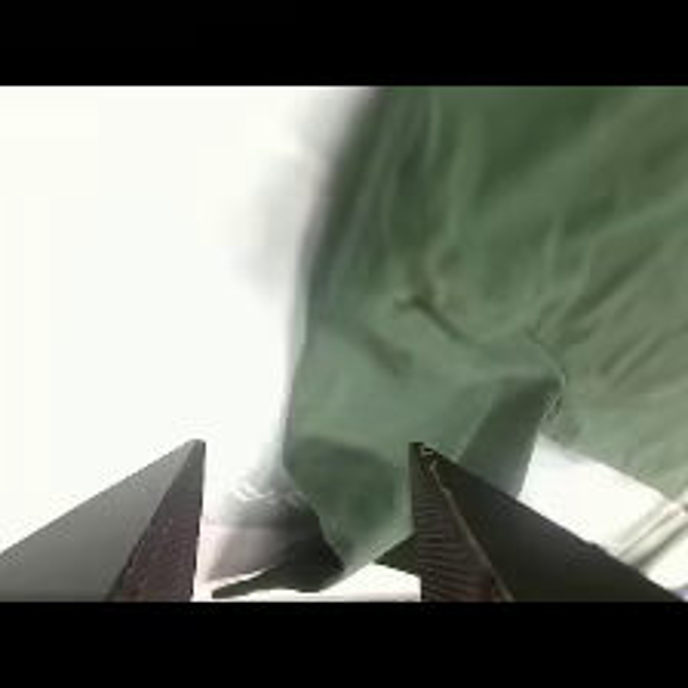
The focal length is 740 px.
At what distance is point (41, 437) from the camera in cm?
21.2

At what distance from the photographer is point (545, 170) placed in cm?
24.8

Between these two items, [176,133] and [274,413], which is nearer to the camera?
[176,133]

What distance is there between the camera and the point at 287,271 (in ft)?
0.71

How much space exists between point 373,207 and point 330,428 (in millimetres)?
101

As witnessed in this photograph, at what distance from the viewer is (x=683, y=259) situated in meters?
0.35

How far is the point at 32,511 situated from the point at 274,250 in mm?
113

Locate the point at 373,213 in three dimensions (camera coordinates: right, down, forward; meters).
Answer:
(0.016, -0.043, 0.220)

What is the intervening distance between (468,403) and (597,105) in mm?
142

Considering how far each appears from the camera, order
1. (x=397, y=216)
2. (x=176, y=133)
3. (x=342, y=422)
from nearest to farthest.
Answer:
1. (x=176, y=133)
2. (x=397, y=216)
3. (x=342, y=422)

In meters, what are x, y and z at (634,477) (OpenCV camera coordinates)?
(0.242, 0.094, 0.569)

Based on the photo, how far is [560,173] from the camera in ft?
0.83

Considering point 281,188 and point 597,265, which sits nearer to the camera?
point 281,188

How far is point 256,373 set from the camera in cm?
24.3

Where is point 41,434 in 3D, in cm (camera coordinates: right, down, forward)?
(-8.0, 2.3, 21.1)

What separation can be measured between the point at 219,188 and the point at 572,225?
0.15 meters

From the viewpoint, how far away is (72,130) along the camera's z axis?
6.16 inches

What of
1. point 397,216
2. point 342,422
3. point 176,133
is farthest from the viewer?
point 342,422

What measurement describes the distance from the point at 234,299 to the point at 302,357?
1.66 inches

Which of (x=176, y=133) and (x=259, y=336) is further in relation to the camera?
(x=259, y=336)

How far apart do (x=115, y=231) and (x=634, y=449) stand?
43.4cm

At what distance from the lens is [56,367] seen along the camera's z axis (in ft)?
0.65

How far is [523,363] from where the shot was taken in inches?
13.12
